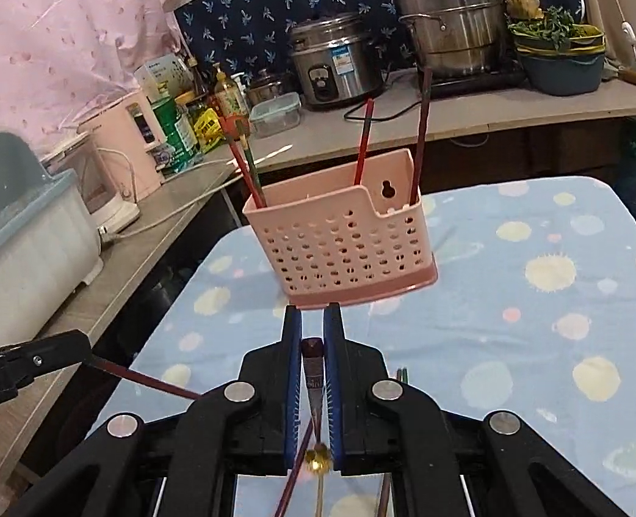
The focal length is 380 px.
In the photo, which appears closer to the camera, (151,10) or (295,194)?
(295,194)

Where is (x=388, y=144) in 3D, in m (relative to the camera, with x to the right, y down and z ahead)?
(0.142, -0.227, 0.727)

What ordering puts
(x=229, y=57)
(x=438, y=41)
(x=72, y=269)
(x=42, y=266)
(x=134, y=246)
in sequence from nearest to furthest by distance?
(x=42, y=266)
(x=72, y=269)
(x=134, y=246)
(x=438, y=41)
(x=229, y=57)

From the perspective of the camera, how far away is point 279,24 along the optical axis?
1.135 metres

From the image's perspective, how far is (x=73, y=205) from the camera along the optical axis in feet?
1.688

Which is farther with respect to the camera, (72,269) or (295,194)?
(72,269)

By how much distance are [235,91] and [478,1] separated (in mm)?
803

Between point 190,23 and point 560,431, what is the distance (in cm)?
154.7

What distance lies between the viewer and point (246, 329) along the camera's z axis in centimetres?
46.8

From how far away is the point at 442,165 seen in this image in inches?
32.72

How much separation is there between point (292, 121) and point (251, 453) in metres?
1.003

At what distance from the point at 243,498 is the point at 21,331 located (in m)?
0.401

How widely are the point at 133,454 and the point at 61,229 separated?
0.569m

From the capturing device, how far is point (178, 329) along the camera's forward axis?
508 millimetres

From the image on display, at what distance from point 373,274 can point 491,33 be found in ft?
2.380

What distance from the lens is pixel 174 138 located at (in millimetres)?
935

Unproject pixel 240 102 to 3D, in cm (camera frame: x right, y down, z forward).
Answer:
(-26.1, -51.5, 117.0)

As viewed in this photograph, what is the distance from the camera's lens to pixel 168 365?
45.2 centimetres

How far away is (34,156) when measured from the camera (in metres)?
0.536

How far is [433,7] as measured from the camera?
0.708 meters

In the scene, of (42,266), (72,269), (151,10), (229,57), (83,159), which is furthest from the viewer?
(229,57)

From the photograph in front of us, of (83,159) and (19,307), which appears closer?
(19,307)

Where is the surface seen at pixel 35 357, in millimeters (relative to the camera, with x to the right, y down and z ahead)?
(-140, 53, 145)
